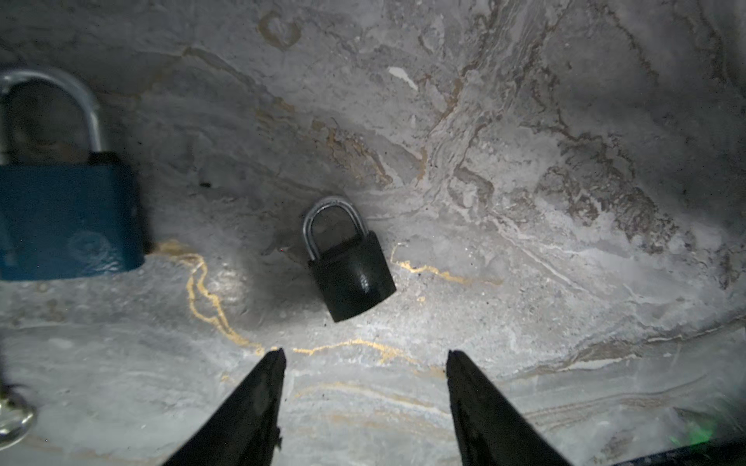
For someone behind the camera facing the same way, is the blue padlock at (x=71, y=230) on their left-hand side?

Yes

Looking through the back of a transparency of this image, is the blue padlock at (x=71, y=230) on the left or right of the small black padlock at (x=351, y=272)?

Right

